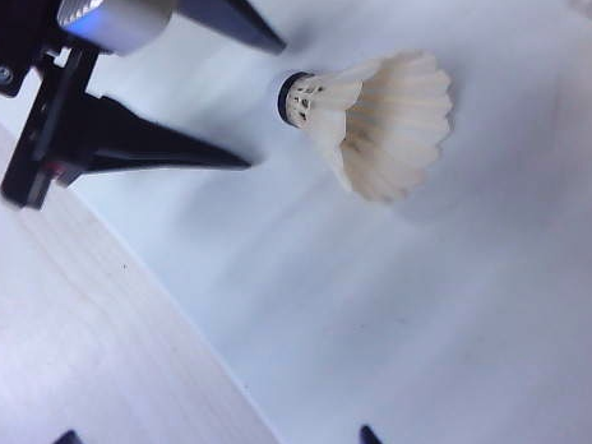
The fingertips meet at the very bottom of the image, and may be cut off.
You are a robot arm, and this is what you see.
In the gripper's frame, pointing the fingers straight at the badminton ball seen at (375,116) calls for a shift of 0.050 meters right and 0.023 meters down.
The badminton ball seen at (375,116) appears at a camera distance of 0.272 meters.
